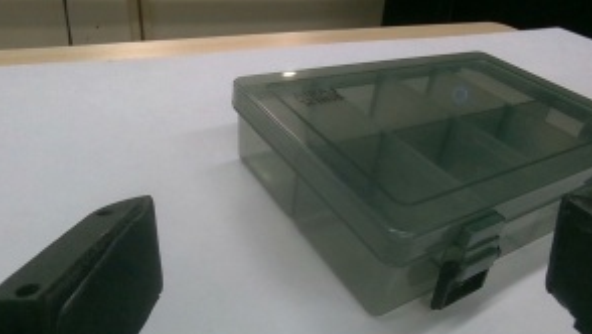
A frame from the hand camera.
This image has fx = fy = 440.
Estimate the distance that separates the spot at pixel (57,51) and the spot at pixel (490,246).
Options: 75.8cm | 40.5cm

40.5cm

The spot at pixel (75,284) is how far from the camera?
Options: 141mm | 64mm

64mm

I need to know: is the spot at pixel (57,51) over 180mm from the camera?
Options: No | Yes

Yes

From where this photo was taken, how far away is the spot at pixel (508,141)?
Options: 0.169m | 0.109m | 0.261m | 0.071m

0.261m

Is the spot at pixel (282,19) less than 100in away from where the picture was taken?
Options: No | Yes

Yes

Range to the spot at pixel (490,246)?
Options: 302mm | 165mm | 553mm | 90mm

165mm

